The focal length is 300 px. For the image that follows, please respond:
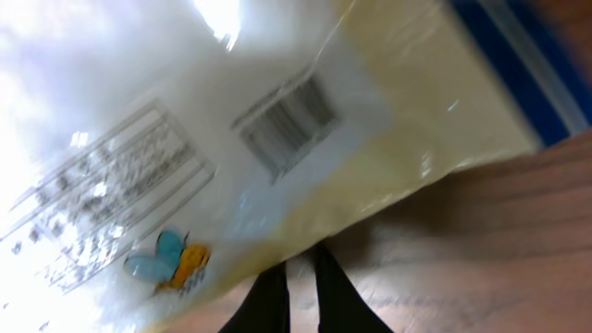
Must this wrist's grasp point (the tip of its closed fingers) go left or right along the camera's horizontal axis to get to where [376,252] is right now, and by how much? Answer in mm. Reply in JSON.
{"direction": "right", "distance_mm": 26}

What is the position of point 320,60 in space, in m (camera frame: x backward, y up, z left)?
(-0.074, 0.026, -0.007)

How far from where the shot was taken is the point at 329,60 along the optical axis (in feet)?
0.245

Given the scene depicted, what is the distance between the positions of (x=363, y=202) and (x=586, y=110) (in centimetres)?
6.2

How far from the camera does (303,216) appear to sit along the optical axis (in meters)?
0.080

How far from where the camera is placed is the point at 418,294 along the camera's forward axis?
96 mm

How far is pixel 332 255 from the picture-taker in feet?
0.285

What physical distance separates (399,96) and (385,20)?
19 millimetres

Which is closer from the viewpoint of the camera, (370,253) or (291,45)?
(291,45)

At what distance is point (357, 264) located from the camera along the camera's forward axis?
9.6 centimetres

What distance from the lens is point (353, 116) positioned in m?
0.076

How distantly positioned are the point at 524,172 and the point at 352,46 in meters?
0.059

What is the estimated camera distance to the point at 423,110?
78 millimetres

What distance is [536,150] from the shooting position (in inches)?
3.15

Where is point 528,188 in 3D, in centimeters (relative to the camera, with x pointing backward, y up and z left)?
(-8.4, -0.6, -6.6)

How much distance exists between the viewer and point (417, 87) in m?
0.077

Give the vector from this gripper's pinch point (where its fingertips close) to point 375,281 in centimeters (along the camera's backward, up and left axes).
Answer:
(-0.1, -0.3, -2.7)

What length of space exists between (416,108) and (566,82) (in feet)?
0.125

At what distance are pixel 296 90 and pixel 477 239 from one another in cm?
7.0

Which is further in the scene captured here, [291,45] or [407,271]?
[407,271]

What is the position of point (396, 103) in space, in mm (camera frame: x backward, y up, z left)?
(-78, 16, -27)

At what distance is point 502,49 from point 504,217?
4.7cm

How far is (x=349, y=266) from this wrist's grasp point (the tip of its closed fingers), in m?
0.018
